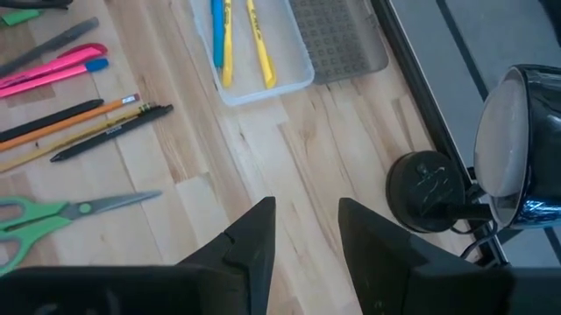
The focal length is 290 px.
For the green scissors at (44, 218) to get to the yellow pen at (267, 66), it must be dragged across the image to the right.
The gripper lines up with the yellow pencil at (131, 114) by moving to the left.
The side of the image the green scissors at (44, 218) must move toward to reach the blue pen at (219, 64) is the right.
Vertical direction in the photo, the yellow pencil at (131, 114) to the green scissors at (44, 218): down.
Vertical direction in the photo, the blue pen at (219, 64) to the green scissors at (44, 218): down.
